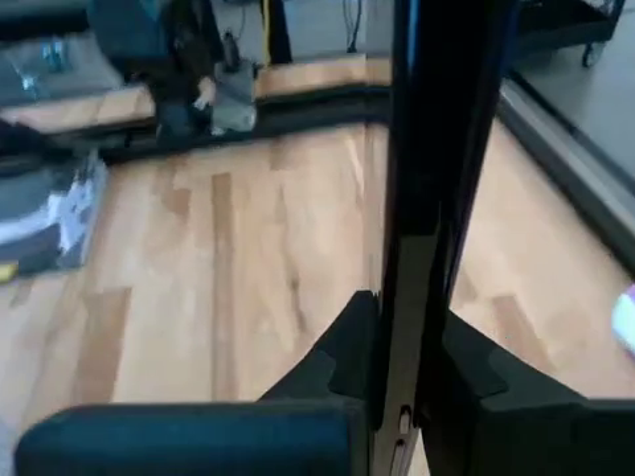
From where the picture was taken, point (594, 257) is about 34.1 centimeters away.
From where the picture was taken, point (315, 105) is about 53.7 centimeters away.
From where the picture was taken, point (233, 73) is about 56.5 centimeters away.
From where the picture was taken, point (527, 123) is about 45.9 centimeters away.
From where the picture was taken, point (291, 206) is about 43.3 centimeters away.
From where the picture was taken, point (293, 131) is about 52.1 centimeters away.
